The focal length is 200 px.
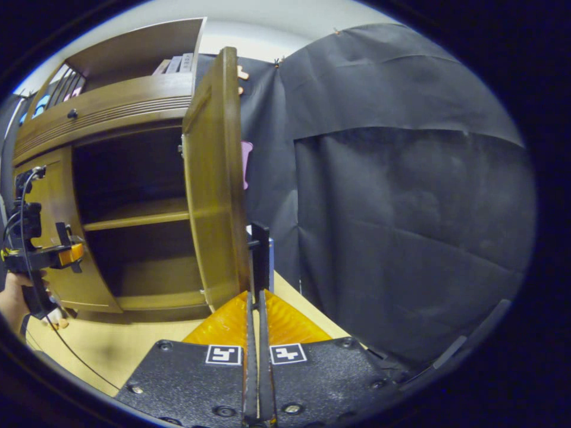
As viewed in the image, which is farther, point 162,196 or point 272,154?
point 272,154

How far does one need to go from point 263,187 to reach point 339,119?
0.634 m

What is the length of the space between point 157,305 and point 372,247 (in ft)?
2.671

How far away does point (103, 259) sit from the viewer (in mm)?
512

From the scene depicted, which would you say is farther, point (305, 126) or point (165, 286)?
point (305, 126)

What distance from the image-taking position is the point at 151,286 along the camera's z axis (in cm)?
47.8

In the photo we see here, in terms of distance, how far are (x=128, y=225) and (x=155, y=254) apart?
17.46 inches

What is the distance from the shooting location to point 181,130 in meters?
0.358

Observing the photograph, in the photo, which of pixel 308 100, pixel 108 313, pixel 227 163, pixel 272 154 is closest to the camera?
pixel 227 163

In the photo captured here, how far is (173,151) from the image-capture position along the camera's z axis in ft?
1.797

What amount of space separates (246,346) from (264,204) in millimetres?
1099

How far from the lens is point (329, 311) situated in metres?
1.005

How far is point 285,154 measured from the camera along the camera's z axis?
1.130 m

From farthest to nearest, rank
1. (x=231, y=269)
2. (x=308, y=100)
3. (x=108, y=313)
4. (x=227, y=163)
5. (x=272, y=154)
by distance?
(x=272, y=154) > (x=308, y=100) > (x=108, y=313) > (x=231, y=269) > (x=227, y=163)

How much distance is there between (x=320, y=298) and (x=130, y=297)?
1.029m

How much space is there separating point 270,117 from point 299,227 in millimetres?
816

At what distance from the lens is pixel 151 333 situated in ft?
1.216

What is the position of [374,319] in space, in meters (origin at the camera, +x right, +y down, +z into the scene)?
(0.463, 0.564, 0.721)

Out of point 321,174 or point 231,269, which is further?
point 321,174

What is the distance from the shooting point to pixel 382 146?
1.930 ft

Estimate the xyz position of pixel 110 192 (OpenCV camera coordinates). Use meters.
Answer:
(-0.616, -0.094, 0.461)

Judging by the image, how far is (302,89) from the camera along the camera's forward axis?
845 millimetres

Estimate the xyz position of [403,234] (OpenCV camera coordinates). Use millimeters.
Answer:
(441, 80, 604)
